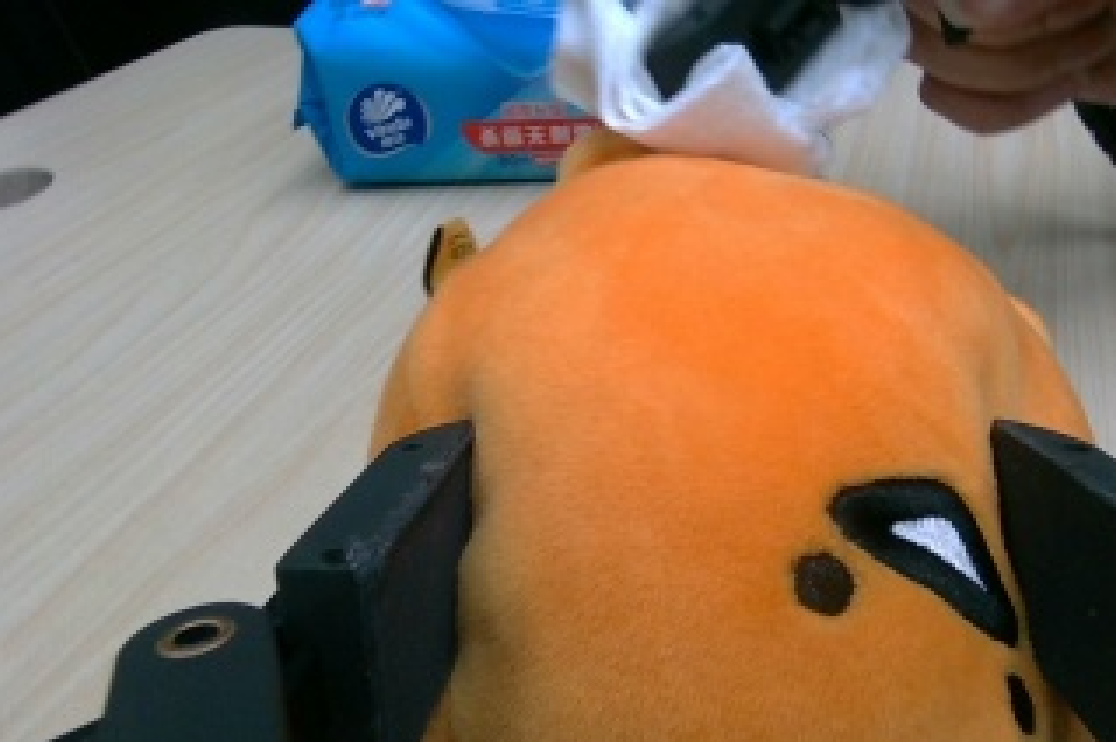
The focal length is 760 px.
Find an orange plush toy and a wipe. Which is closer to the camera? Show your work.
Orange plush toy: pixel (729, 355), depth ≈ 8.0 cm
Wipe: pixel (732, 120), depth ≈ 13.3 cm
Compare the depths: 8.0 < 13.3
Answer: orange plush toy
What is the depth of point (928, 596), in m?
0.072
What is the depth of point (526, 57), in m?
0.298
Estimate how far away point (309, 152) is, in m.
0.371
